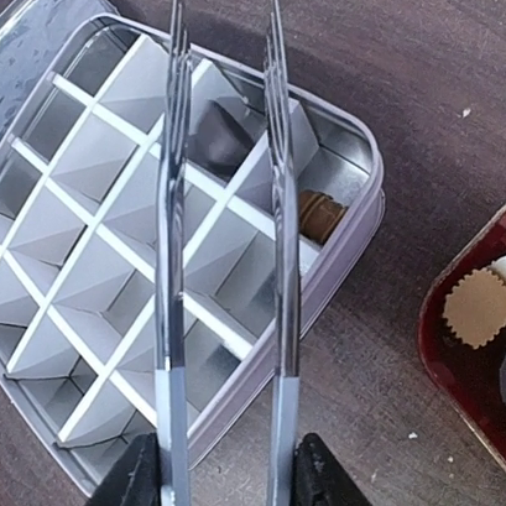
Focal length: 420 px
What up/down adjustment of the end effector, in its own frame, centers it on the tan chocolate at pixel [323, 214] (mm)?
Up by 23 mm
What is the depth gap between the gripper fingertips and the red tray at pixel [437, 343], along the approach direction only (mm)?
56 mm
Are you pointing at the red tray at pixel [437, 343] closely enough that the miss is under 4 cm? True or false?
False
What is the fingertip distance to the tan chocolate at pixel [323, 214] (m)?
0.107 m
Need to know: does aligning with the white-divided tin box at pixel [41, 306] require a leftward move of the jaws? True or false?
True
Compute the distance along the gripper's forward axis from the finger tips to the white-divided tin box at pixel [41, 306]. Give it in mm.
86 mm
